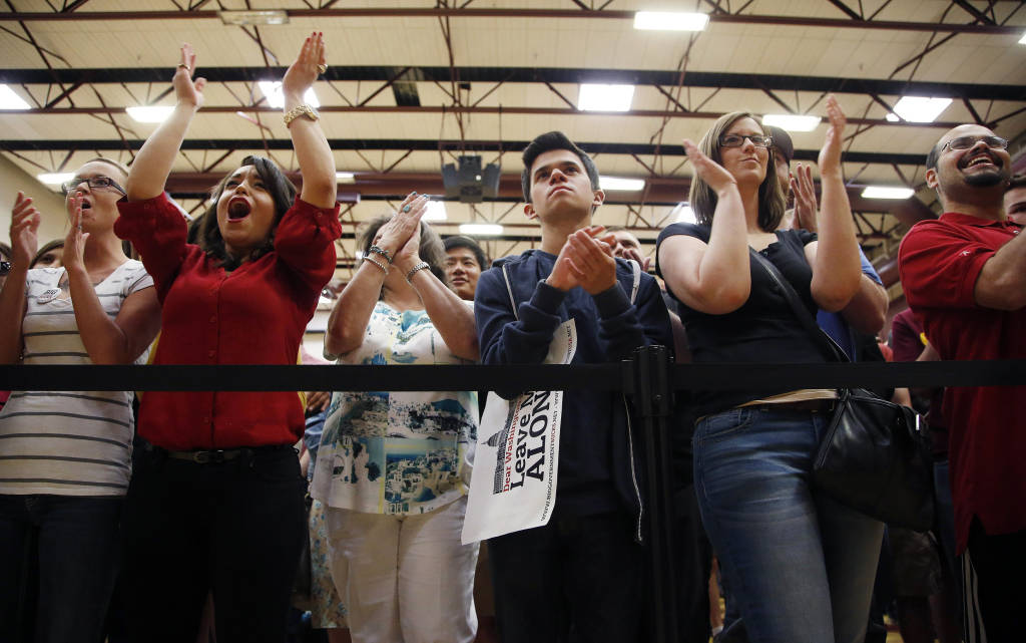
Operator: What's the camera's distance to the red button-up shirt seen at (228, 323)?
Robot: 163.4 cm
